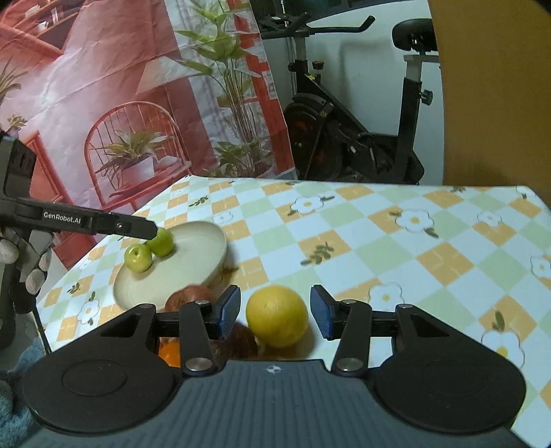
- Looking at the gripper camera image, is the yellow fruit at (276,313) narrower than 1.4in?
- Nope.
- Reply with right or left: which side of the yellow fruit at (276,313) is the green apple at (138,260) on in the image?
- Left.
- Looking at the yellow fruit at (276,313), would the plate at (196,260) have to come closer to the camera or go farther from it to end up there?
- Closer.
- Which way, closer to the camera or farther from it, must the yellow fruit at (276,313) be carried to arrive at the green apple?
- Farther.
